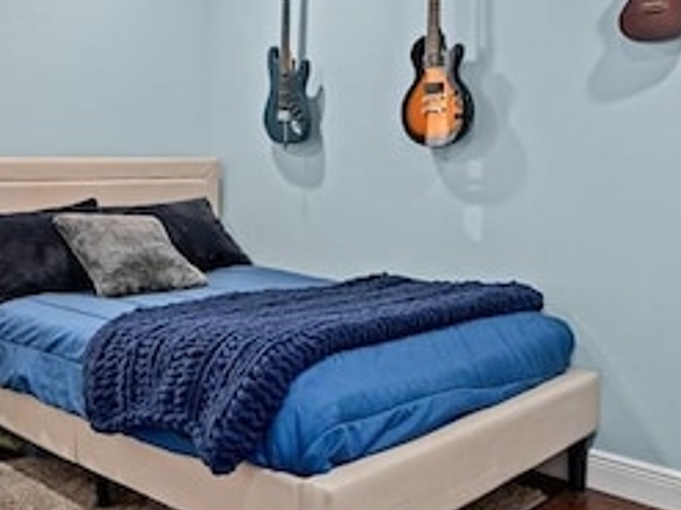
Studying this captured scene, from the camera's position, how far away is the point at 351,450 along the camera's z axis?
7.44 feet

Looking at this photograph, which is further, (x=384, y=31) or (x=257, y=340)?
(x=384, y=31)

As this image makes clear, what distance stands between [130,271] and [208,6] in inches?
76.4

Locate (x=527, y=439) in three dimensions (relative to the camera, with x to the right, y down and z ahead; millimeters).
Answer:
(589, 578, 2893)

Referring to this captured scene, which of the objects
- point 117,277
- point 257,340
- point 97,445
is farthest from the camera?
point 117,277

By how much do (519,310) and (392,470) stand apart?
1072mm

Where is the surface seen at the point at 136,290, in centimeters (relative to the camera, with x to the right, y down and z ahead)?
(-81, 13, 339)

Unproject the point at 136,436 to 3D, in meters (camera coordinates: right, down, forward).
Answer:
(-0.61, 0.53, 2.60)

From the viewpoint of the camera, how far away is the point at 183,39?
15.1ft

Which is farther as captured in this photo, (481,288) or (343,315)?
(481,288)

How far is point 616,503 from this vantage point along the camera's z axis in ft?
10.6

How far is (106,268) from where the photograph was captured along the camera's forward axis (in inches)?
133

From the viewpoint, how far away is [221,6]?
4.61 metres

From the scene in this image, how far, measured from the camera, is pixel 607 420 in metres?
3.32

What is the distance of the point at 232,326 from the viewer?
251cm

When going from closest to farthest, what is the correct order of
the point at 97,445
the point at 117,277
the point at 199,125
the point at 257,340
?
the point at 257,340, the point at 97,445, the point at 117,277, the point at 199,125

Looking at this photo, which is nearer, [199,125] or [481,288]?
[481,288]

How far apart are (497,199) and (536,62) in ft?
1.85

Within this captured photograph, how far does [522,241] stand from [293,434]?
5.24ft

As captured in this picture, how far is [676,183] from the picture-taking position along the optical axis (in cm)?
306

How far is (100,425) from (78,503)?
0.56 metres

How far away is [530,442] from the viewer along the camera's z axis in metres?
2.91

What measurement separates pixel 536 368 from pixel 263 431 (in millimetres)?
1173
